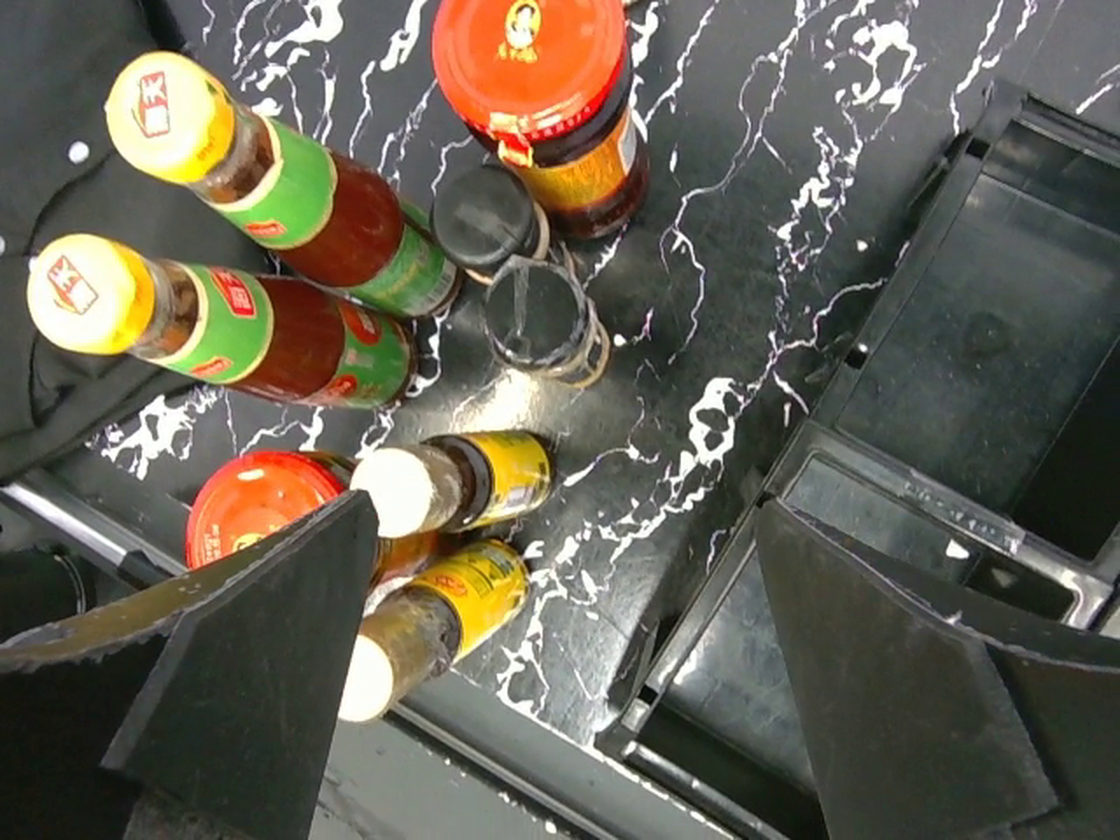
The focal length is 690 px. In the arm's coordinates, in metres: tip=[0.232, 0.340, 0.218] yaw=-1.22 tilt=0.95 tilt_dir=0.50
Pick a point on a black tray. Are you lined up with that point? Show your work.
Black tray: pixel (954, 447)
Where the gripper would land if it went straight down: (648, 491)
Error right in the image: about 0.144 m
Error up in the image: about 0.020 m
Image right, in the arm's axes = (cos(yaw), sin(yaw)) = (cos(-1.22), sin(-1.22)) = (0.344, -0.939)
Image up, in the arm's axes = (-sin(yaw), cos(yaw)) = (0.939, 0.344)
Move = error right * image right + error up * image up = 0.144 * (0.344, -0.939) + 0.020 * (0.939, 0.344) = (0.068, -0.128) m
Target = tip + move = (0.232, 0.340) + (0.068, -0.128) = (0.300, 0.212) m
Distance to move = sqrt(0.068^2 + (-0.128)^2) = 0.145 m
Lined up (within 0.02 m)? 0.145 >= 0.02, so no
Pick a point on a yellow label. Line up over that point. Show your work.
Yellow label: pixel (483, 578)
Where the gripper would land if it went straight down: (648, 491)
Error right in the image: about -0.067 m
Error up in the image: about -0.035 m
Image right, in the arm's axes = (cos(yaw), sin(yaw)) = (cos(-1.22), sin(-1.22)) = (0.344, -0.939)
Image up, in the arm's axes = (-sin(yaw), cos(yaw)) = (0.939, 0.344)
Move = error right * image right + error up * image up = -0.067 * (0.344, -0.939) + (-0.035) * (0.939, 0.344) = (-0.056, 0.051) m
Target = tip + move = (0.232, 0.340) + (-0.056, 0.051) = (0.176, 0.391) m
Distance to move = sqrt((-0.056)^2 + 0.051^2) = 0.076 m
Already lined up (within 0.02 m)? 0.076 >= 0.02, so no
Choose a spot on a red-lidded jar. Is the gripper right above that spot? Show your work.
Red-lidded jar: pixel (534, 74)
Where the gripper would land if it went straight down: (648, 491)
Error right in the image: about -0.021 m
Error up in the image: about 0.140 m
Image right, in the arm's axes = (cos(yaw), sin(yaw)) = (cos(-1.22), sin(-1.22)) = (0.344, -0.939)
Image up, in the arm's axes = (-sin(yaw), cos(yaw)) = (0.939, 0.344)
Move = error right * image right + error up * image up = -0.021 * (0.344, -0.939) + 0.140 * (0.939, 0.344) = (0.124, 0.068) m
Target = tip + move = (0.232, 0.340) + (0.124, 0.068) = (0.356, 0.408) m
Distance to move = sqrt(0.124^2 + 0.068^2) = 0.141 m
Lined up (within 0.02 m)? 0.141 >= 0.02, so no
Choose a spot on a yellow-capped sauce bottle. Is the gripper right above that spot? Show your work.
Yellow-capped sauce bottle: pixel (308, 202)
Where the gripper would land if it went straight down: (648, 491)
Error right in the image: about -0.099 m
Error up in the image: about 0.103 m
Image right, in the arm's axes = (cos(yaw), sin(yaw)) = (cos(-1.22), sin(-1.22)) = (0.344, -0.939)
Image up, in the arm's axes = (-sin(yaw), cos(yaw)) = (0.939, 0.344)
Move = error right * image right + error up * image up = -0.099 * (0.344, -0.939) + 0.103 * (0.939, 0.344) = (0.063, 0.128) m
Target = tip + move = (0.232, 0.340) + (0.063, 0.128) = (0.295, 0.468) m
Distance to move = sqrt(0.063^2 + 0.128^2) = 0.143 m
Lined up (within 0.02 m)? 0.143 >= 0.02, so no
